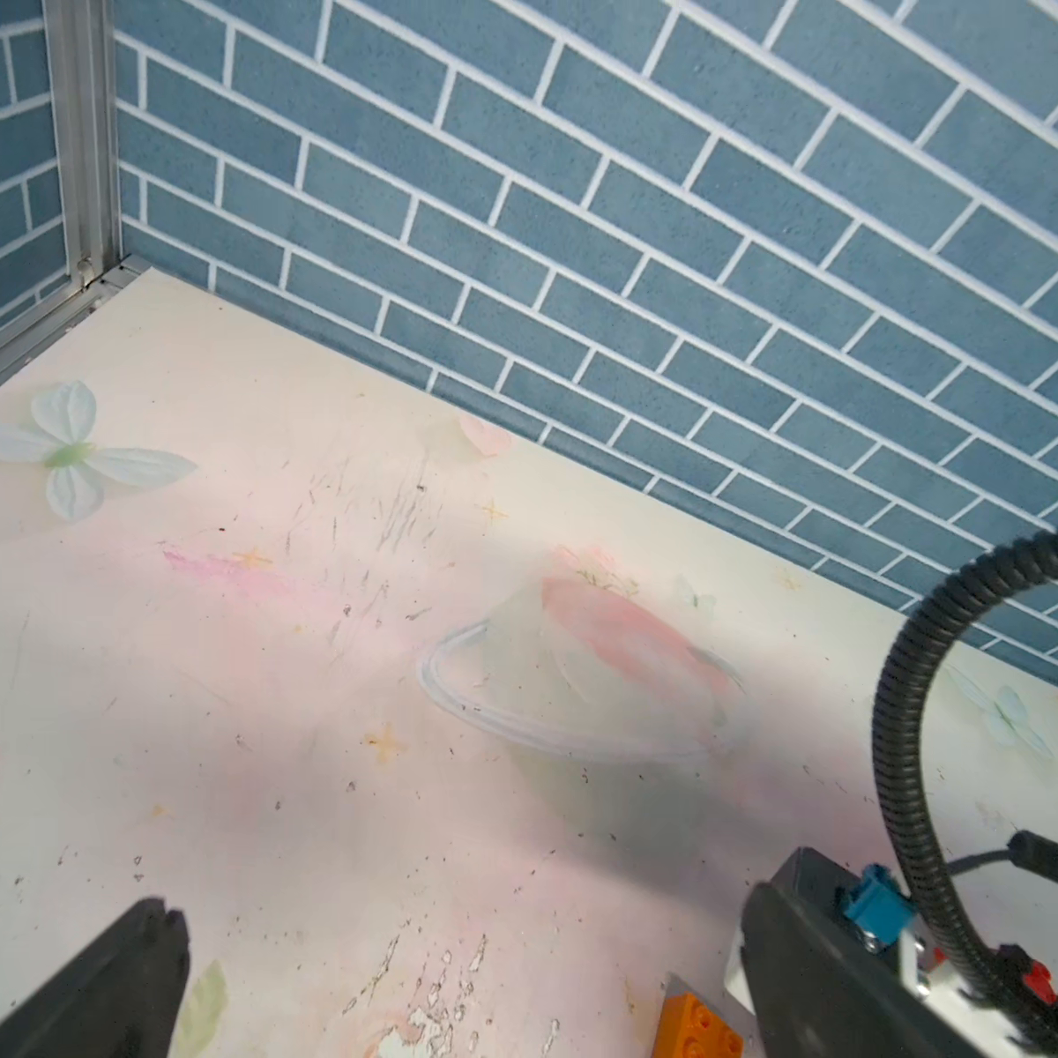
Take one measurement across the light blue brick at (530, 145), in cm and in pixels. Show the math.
Real span ≈ 11.4 cm
Edges: (450, 99), (590, 181)
Span in pixels = √((590 − 450)² + (181 − 99)²) = 162 px
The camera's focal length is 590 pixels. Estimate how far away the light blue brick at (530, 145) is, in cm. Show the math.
Distance from the camera = focal length × real span ÷ span in pixels = 590 × 11.4 ÷ 162 = 41.5 cm
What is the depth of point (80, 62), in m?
0.410
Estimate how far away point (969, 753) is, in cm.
52.5
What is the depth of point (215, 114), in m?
0.447
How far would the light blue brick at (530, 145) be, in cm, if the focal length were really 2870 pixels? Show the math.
Distance from the camera = focal length × real span ÷ span in pixels = 2870 × 11.4 ÷ 162 = 202.0 cm
